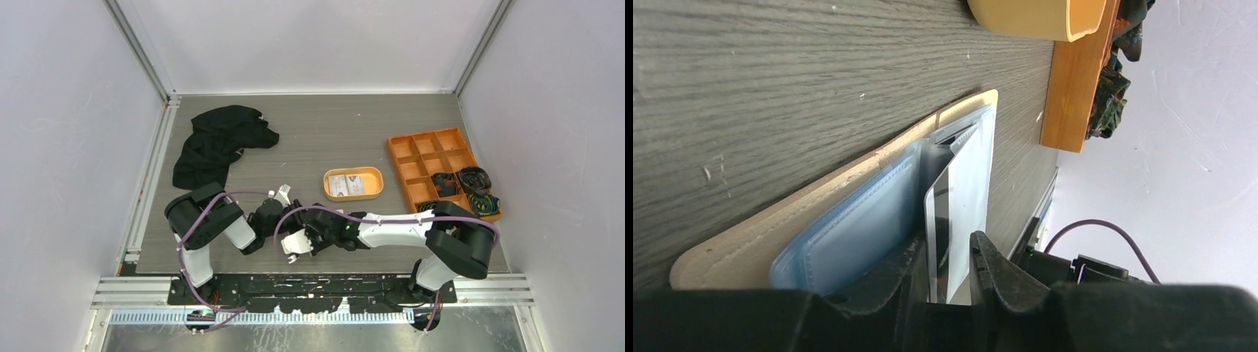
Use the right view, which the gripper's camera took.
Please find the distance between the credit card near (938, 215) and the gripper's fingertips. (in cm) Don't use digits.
Two centimetres
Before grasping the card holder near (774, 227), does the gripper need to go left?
Yes
